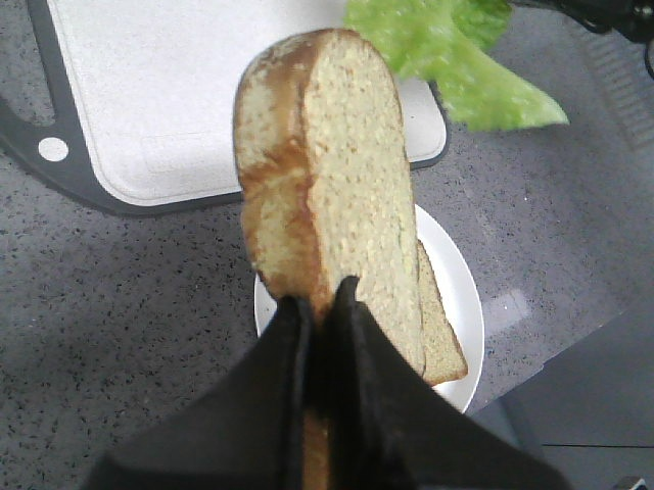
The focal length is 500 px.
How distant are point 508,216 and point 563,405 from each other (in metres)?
0.985

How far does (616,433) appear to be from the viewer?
113.4 centimetres

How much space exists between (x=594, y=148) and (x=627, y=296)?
17.5cm

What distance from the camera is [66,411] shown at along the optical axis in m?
0.256

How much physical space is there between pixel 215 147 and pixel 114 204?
78 mm

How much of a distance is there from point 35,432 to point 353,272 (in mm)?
211

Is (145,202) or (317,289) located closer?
(317,289)

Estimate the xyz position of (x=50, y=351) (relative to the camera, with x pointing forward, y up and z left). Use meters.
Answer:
(0.262, -0.067, 0.144)

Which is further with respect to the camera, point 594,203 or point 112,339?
point 594,203

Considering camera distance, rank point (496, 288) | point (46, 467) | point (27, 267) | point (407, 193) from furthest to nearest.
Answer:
point (496, 288)
point (27, 267)
point (46, 467)
point (407, 193)

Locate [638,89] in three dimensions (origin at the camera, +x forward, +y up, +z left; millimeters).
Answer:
(690, 182, -423)

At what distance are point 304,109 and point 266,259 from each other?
0.035 m

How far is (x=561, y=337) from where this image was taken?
1.463ft

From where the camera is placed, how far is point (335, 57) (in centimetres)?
12.6

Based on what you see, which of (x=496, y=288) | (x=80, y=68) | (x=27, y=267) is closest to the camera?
(x=27, y=267)

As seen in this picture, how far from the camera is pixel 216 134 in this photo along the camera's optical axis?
13.70 inches

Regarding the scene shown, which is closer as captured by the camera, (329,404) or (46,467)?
(329,404)

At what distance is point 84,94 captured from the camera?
0.313 m

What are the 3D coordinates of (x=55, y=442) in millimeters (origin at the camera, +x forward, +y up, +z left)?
(250, -109, 135)

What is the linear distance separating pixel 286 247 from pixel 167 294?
0.208m

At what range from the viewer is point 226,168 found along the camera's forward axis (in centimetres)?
34.2

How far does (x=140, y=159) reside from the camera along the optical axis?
315 millimetres

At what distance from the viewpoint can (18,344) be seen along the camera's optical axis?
25.7 cm
